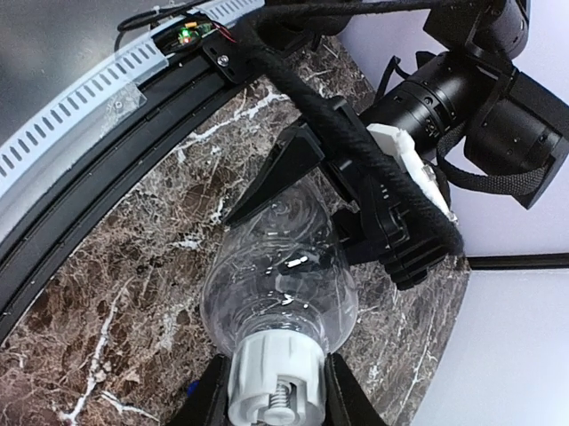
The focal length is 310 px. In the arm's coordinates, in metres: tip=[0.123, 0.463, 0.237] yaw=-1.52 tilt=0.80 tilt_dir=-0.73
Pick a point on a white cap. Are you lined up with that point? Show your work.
White cap: at (277, 388)
Spot straight below the gripper: (277, 368)
Gap right in the image ≈ -0.012 m
Gap up in the image ≈ 0.003 m
Image right, in the arm's axes = (cos(yaw), sin(yaw)) = (cos(-1.52), sin(-1.52)) = (0.051, -0.999)
Image up, in the arm's axes = (-sin(yaw), cos(yaw)) = (0.999, 0.051)
Move = gap right * image right + gap up * image up = -0.012 * (0.051, -0.999) + 0.003 * (0.999, 0.051) = (0.002, 0.012) m
New position = tip + move = (0.123, 0.463) + (0.002, 0.012) = (0.125, 0.475) m
Distance to move = sqrt(0.002^2 + 0.012^2) = 0.012 m
Lined up (within 0.02 m)? 0.012 < 0.02, so yes
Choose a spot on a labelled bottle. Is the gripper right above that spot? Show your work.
Labelled bottle: at (279, 297)
Spot straight below the gripper: (277, 368)
Gap right in the image ≈ 0.009 m
Gap up in the image ≈ 0.023 m
Image right, in the arm's axes = (cos(yaw), sin(yaw)) = (cos(-1.52), sin(-1.52)) = (0.051, -0.999)
Image up, in the arm's axes = (-sin(yaw), cos(yaw)) = (0.999, 0.051)
Move = gap right * image right + gap up * image up = 0.009 * (0.051, -0.999) + 0.023 * (0.999, 0.051) = (0.023, -0.008) m
New position = tip + move = (0.123, 0.463) + (0.023, -0.008) = (0.146, 0.455) m
Distance to move = sqrt(0.023^2 + (-0.008)^2) = 0.024 m
Lined up (within 0.02 m)? 0.024 >= 0.02, so no
